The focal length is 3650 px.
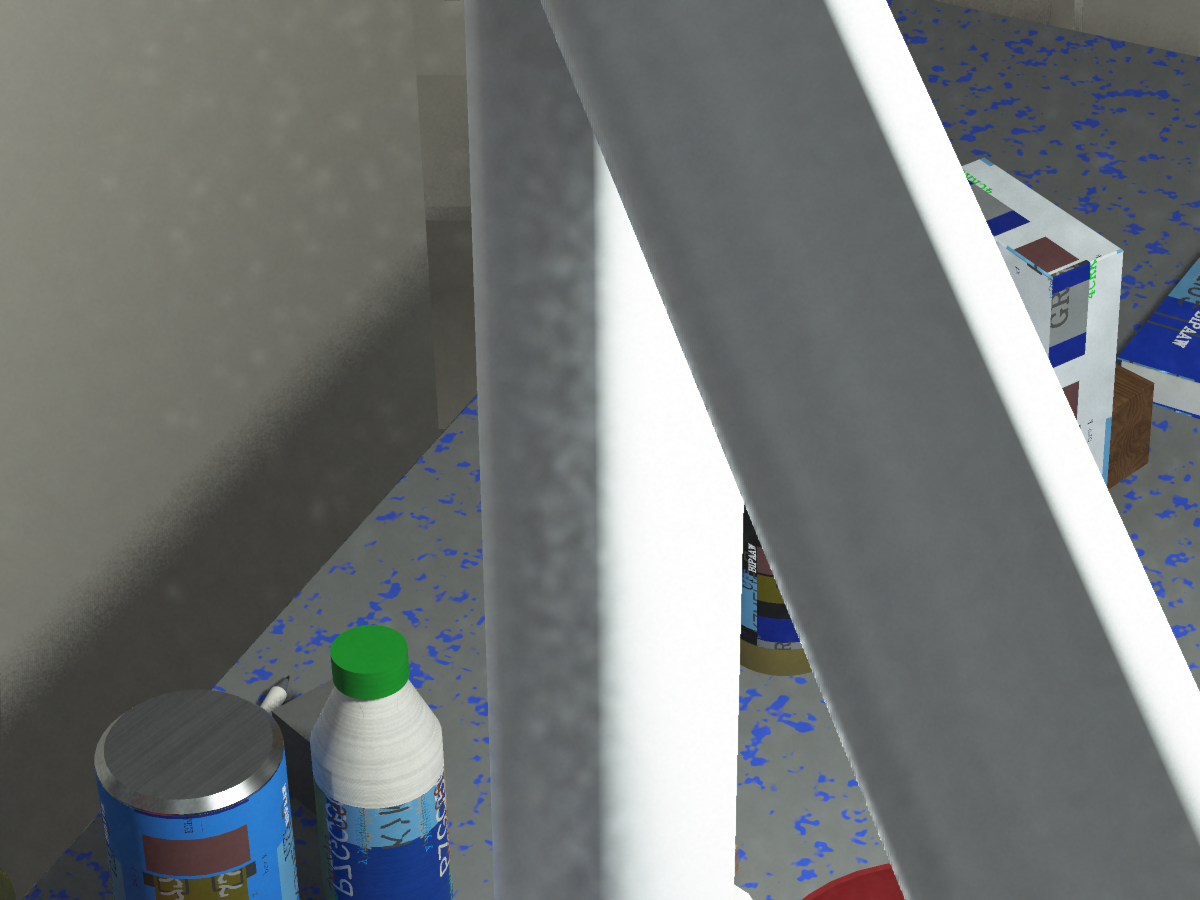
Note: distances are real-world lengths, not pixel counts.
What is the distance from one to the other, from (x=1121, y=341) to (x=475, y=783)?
45.3 centimetres

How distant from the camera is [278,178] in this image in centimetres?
220.7

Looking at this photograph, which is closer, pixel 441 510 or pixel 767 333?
pixel 767 333

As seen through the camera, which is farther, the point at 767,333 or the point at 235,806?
the point at 235,806

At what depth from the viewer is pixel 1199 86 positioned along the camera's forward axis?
202.7 cm

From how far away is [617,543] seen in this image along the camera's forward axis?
1023mm

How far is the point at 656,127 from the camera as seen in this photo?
2.755 ft

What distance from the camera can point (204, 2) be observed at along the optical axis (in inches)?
81.72

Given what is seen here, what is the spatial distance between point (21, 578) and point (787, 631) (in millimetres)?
603

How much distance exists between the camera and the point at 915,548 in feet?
2.567

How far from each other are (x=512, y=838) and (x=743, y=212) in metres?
0.349

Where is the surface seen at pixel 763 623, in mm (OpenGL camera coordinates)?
(72, -76, -1605)

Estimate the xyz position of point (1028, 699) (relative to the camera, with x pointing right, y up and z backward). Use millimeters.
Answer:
(90, -52, -765)

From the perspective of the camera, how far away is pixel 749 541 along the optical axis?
158.2 centimetres

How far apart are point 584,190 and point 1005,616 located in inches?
8.76

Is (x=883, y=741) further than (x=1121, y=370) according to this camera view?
No

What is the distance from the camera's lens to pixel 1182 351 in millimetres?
1779
